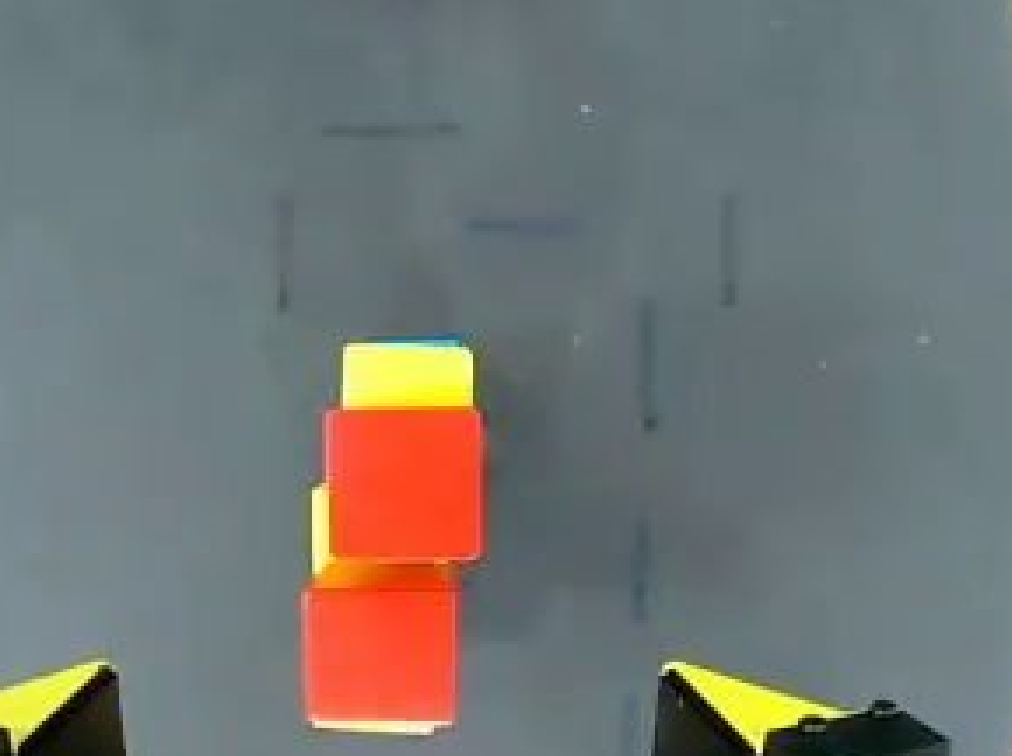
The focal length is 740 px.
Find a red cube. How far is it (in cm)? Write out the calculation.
Position in the image: (404, 467)
Endpoints: (330, 484), (481, 484)
Apparent size = 481 - 330 = 151 px
True size: about 2.9 cm
Distance = focal length * true size / apparent size = 740 * 2.9 / 151 = 14.2 cm
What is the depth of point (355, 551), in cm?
14.4
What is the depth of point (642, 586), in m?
0.256
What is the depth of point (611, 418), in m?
0.256
